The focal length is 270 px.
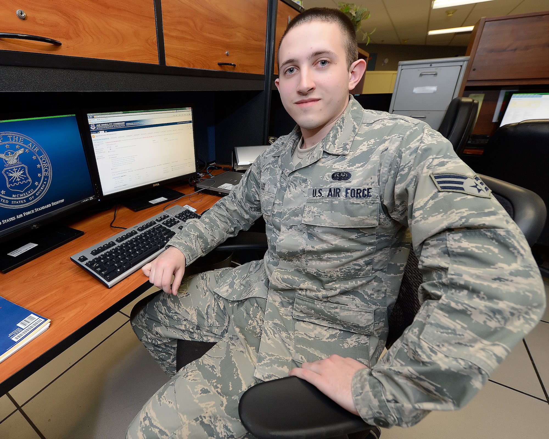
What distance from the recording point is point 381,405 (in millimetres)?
465

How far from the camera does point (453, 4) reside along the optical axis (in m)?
4.67

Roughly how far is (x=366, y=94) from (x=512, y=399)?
2.52m

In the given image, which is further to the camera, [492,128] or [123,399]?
[492,128]

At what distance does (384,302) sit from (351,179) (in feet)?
1.13

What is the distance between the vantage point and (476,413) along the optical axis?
3.56 ft

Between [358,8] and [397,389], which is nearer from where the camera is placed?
[397,389]

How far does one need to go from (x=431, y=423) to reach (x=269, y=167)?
115 centimetres

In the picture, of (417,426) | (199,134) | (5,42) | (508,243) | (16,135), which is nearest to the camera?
(508,243)

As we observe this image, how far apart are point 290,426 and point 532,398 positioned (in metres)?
1.34

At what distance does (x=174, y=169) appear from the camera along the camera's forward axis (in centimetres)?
132

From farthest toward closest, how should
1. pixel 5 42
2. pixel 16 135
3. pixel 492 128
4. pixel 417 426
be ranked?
pixel 492 128, pixel 417 426, pixel 16 135, pixel 5 42

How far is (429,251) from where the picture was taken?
545mm

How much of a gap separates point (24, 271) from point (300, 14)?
41.6 inches

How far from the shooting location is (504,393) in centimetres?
116

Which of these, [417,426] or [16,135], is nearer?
[16,135]

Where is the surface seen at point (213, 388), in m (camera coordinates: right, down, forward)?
(-0.15, 0.41, 0.67)

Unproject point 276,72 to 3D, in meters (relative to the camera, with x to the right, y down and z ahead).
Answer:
(0.01, -0.86, 1.61)

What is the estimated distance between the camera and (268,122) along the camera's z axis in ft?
5.56

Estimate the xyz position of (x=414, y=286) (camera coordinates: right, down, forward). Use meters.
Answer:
(0.35, 0.16, 0.68)

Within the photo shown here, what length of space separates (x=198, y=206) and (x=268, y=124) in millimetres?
810

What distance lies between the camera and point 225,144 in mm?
1841

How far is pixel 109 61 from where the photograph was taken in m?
0.76
